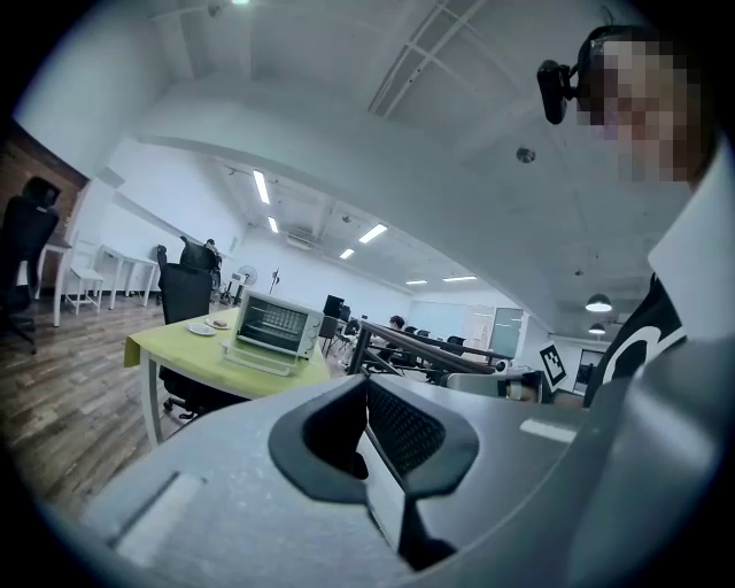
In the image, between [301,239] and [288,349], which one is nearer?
[288,349]

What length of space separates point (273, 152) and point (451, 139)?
194.5 cm

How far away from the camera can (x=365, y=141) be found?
152.8 cm

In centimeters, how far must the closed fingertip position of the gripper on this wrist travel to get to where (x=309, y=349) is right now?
85.8

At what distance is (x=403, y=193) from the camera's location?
5.653ft

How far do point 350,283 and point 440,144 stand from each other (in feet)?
15.87

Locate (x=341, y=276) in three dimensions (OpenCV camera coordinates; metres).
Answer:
(-0.866, -0.494, 5.988)

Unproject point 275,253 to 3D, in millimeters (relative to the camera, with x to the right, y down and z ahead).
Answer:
(-3218, -1309, 5621)

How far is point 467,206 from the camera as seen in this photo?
191.8cm

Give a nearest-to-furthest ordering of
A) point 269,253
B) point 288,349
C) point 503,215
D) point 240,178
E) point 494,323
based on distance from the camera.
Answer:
1. point 288,349
2. point 503,215
3. point 240,178
4. point 494,323
5. point 269,253

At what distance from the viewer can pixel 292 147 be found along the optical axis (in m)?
1.36

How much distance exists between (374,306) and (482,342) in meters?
3.66

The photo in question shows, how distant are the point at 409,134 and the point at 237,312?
2547mm

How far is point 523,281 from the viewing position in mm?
2583

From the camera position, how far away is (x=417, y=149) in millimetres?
1618

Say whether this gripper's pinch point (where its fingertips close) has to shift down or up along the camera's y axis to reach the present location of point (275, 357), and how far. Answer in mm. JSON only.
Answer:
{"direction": "down", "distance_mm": 280}

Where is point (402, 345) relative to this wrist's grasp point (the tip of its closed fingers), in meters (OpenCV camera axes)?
(0.228, 0.306, 0.979)

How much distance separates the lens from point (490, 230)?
6.849 feet

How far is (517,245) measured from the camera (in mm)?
2254

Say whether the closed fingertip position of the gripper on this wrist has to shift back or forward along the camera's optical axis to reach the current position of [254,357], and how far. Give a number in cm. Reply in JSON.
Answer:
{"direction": "forward", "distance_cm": 49.4}

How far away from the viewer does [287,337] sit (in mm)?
895

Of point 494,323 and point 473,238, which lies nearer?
point 473,238

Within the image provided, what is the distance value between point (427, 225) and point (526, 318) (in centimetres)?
426.8

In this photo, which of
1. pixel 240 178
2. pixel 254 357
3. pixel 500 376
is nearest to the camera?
pixel 500 376

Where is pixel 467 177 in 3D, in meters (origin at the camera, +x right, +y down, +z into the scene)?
(1.320, -1.471, 1.824)

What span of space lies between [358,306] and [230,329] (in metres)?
5.06

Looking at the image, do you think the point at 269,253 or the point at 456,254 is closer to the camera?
the point at 456,254
